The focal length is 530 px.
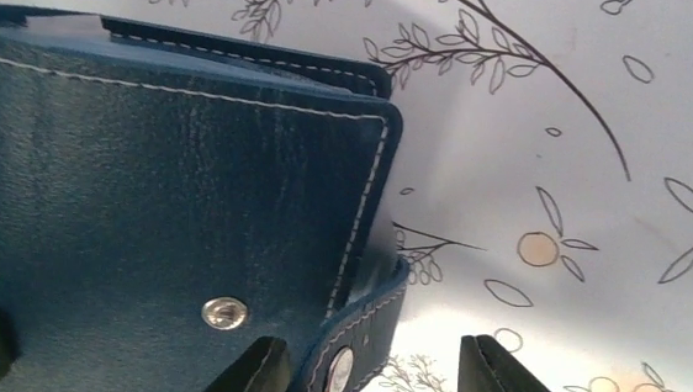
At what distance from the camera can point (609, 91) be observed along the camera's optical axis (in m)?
0.102

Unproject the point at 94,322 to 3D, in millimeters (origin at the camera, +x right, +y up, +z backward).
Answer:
(-50, -25, -109)

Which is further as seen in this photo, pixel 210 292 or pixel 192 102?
pixel 210 292

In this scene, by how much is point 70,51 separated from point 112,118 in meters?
0.012

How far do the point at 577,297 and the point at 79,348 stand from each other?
0.105 meters

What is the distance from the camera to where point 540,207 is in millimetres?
112

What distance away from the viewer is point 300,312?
112 millimetres

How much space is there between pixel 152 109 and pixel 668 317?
0.108 metres

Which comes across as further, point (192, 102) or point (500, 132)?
point (500, 132)

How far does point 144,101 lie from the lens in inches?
3.36

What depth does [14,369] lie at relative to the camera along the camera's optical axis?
0.375ft

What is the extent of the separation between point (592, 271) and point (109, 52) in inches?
4.00

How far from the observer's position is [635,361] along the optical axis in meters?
0.112

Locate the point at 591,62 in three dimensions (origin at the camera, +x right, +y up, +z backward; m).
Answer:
(0.049, 0.027, -0.102)

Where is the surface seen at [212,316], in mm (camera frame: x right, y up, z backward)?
(-27, -24, -110)

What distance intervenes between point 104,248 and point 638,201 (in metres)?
0.105

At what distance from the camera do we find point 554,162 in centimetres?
10.9

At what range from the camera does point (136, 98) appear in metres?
0.085

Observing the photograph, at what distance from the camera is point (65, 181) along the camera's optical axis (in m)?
0.092

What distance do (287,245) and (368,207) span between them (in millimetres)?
17

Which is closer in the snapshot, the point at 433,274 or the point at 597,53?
the point at 597,53
